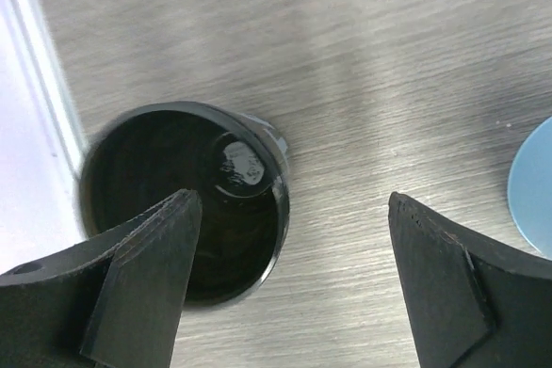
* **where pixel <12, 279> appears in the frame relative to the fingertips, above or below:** Below.
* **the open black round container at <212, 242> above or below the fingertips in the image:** Below.
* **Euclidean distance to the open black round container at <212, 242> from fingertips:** 7cm.
